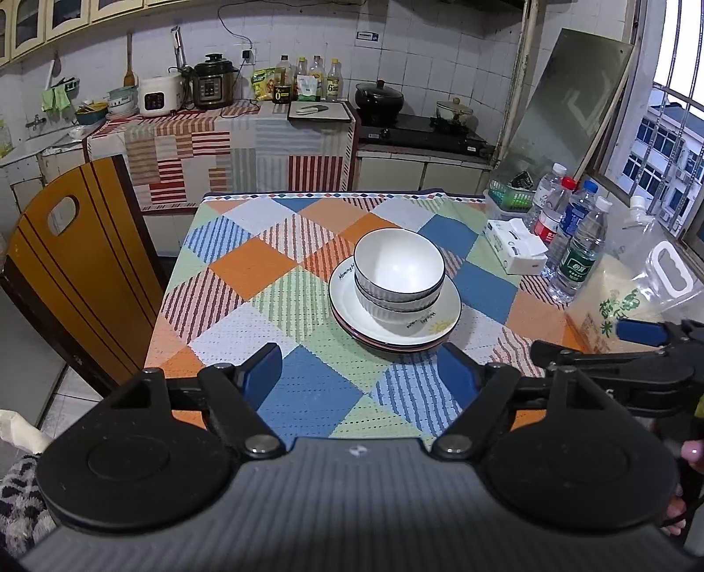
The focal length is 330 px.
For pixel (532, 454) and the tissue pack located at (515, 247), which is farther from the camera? The tissue pack located at (515, 247).
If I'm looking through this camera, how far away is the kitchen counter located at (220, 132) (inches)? 49.8 inches.
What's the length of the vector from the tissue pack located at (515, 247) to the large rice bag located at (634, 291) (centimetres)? 27.3 centimetres.
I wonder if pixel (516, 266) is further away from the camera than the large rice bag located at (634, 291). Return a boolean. True
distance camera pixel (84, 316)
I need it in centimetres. 44.8 centimetres.
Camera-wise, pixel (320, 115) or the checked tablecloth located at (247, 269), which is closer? The checked tablecloth located at (247, 269).
